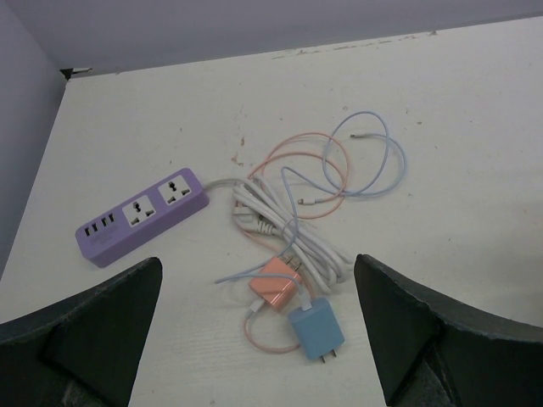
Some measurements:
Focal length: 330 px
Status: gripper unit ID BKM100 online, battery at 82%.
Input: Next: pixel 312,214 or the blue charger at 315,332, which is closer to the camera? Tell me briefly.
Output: The blue charger at 315,332.
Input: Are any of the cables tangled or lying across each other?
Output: Yes, they overlap.
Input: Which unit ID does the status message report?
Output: The reported unit ID is BKM100.
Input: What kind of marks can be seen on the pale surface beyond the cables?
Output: Small reddish-brown smudges
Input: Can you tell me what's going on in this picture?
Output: Two dark gripper fingers reach over a white surface holding a purple power strip with a bundled white cord, an orange and a blue charger, and loosely coiled cables in similar colours.
